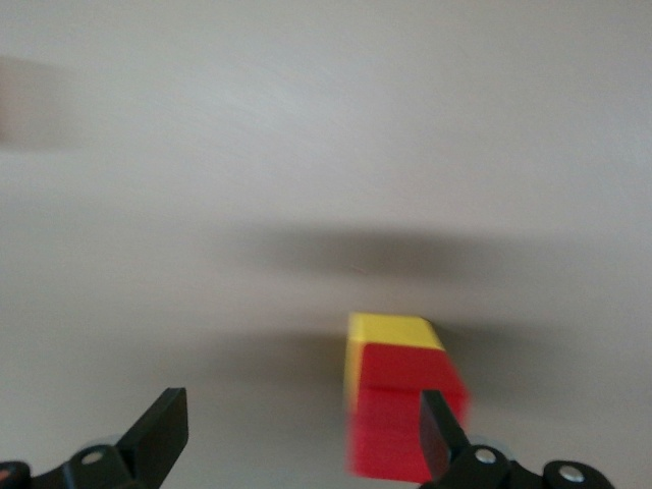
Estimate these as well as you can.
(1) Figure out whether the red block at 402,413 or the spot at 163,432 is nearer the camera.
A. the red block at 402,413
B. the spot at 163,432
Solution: B. the spot at 163,432
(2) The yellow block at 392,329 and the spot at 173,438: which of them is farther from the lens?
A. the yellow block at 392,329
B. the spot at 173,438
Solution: A. the yellow block at 392,329
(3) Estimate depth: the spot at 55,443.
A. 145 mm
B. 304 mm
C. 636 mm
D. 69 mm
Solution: B. 304 mm
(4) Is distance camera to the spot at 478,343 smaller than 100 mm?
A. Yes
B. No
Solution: B. No
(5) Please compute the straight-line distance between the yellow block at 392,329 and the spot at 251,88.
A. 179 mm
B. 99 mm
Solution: A. 179 mm
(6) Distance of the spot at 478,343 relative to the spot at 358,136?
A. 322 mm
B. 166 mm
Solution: B. 166 mm
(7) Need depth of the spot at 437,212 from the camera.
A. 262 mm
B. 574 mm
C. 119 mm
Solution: A. 262 mm
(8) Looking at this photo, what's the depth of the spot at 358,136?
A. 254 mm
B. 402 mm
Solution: A. 254 mm
